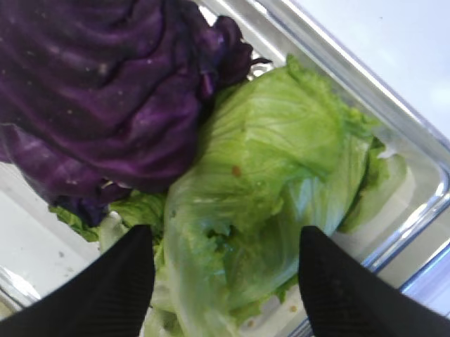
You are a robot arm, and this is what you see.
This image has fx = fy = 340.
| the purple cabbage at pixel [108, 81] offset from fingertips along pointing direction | 1.3 centimetres |
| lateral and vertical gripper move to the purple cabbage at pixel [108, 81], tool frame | left by 3.7 centimetres, then up by 5.7 centimetres |
